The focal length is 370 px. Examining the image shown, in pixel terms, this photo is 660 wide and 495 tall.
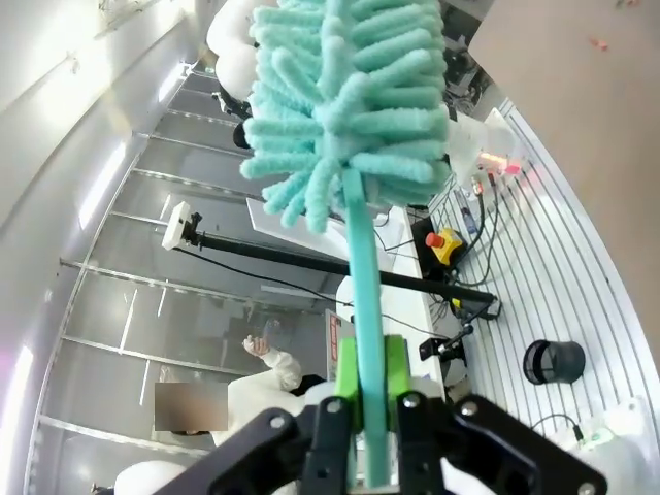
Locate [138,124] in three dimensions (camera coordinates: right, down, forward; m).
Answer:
(-1.940, -1.320, 3.243)

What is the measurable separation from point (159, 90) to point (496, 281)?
3961 mm

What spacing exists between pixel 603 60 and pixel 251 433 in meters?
0.687

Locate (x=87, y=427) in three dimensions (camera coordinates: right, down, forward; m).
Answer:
(-1.484, 1.048, 1.743)

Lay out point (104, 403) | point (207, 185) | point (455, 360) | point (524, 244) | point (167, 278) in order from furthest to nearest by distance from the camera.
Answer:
1. point (207, 185)
2. point (167, 278)
3. point (104, 403)
4. point (455, 360)
5. point (524, 244)

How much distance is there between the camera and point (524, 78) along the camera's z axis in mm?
629

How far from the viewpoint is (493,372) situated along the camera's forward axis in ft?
2.530

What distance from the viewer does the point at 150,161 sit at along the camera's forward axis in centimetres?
332.1

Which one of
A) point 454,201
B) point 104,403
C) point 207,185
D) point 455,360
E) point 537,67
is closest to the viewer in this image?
point 537,67

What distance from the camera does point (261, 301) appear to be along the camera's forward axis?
9.462ft

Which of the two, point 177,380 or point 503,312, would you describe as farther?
point 177,380

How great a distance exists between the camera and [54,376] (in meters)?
1.816

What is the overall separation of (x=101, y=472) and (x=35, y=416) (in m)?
0.543

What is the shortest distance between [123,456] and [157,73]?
3.499m

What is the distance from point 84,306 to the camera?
86.51 inches

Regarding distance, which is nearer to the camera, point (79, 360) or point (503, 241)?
point (503, 241)

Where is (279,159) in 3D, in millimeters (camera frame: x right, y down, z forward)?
(-19, -36, 134)

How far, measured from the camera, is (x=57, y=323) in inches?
79.35

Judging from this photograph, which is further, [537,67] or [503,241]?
[503,241]

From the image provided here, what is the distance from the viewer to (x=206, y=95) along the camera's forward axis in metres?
4.256

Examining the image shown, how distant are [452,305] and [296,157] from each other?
2.919 feet

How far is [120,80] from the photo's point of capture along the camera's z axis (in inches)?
98.49

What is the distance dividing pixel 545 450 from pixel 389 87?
0.124 m
